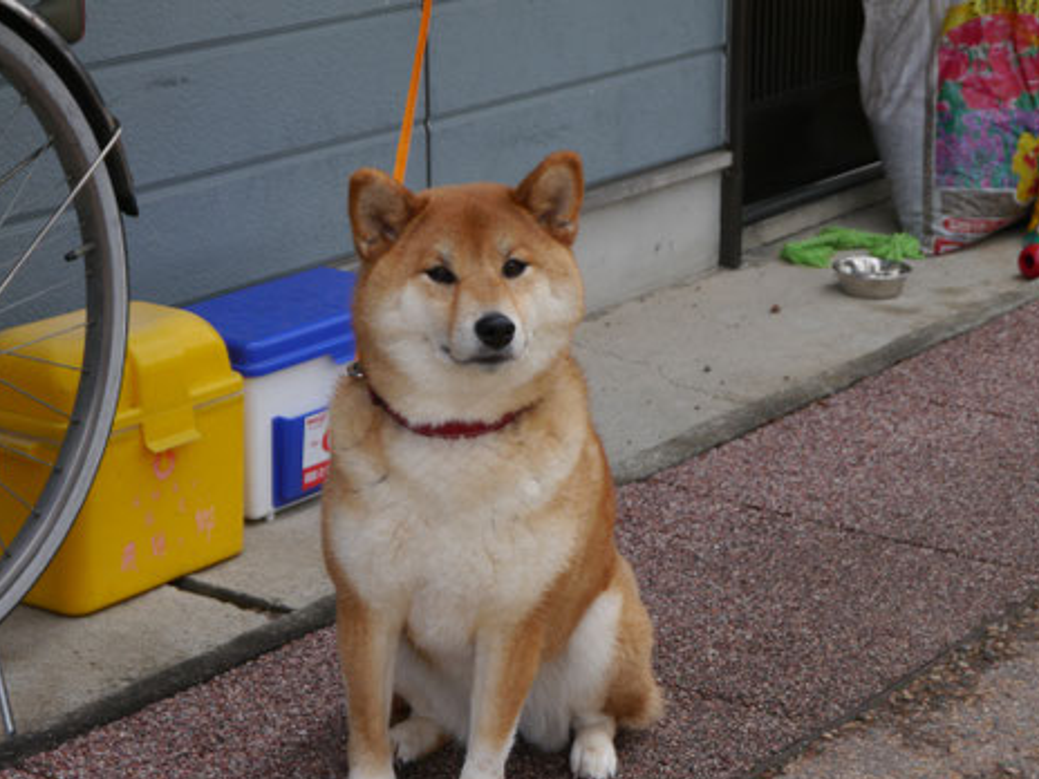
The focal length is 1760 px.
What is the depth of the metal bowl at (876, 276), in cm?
585.2
